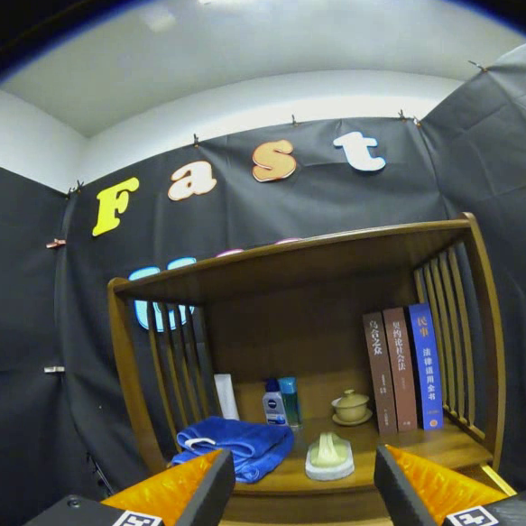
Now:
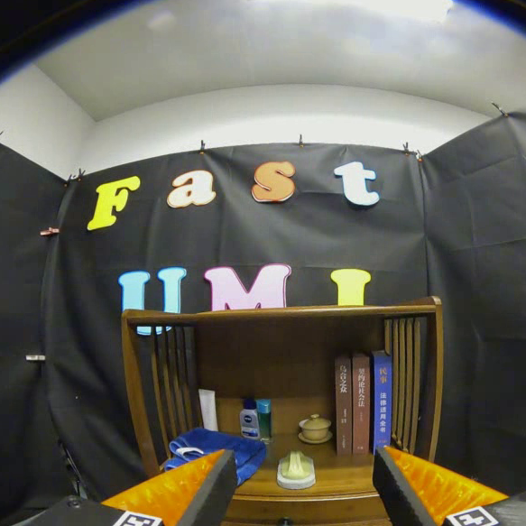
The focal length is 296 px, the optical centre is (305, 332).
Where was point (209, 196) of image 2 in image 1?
[210, 183]
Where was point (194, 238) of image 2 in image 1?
[200, 226]
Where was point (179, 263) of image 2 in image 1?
[187, 253]
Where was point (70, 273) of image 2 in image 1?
[80, 280]
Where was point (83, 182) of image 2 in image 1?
[83, 192]
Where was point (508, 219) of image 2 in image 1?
[520, 162]
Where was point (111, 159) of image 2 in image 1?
[108, 167]
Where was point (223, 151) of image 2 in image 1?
[217, 140]
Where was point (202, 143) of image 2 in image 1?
[195, 137]
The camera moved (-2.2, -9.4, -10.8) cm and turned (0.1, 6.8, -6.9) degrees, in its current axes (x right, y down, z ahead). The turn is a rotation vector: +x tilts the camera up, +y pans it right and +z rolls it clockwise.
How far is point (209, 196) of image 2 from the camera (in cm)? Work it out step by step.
Same point in image 1: (210, 183)
Lens distortion: too large to triangulate
Depth ≈ 117.7 cm
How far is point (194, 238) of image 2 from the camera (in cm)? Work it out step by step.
Same point in image 1: (200, 226)
Lens distortion: too large to triangulate
Depth ≈ 116.0 cm
